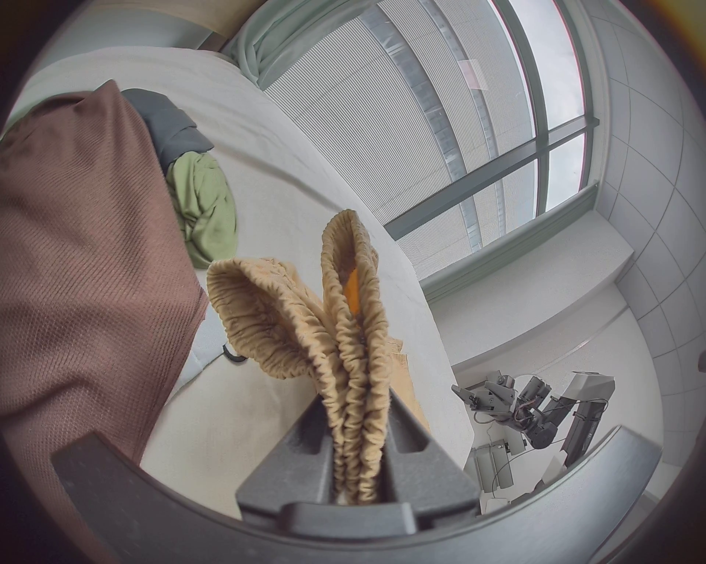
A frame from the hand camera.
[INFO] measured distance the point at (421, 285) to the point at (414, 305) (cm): 107
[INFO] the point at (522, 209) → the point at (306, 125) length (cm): 203
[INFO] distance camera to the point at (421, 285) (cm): 188
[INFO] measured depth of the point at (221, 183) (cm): 17
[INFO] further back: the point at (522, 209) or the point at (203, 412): point at (522, 209)
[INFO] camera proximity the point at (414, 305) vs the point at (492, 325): point at (414, 305)
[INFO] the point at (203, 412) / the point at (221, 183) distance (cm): 22
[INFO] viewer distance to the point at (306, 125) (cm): 84
